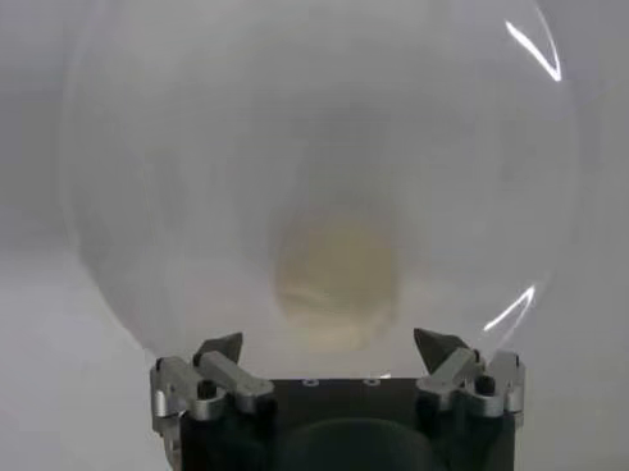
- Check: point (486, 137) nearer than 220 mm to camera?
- no
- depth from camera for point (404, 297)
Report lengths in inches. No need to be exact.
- Roughly 11 in.
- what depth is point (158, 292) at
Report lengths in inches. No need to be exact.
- About 10 in from the camera.
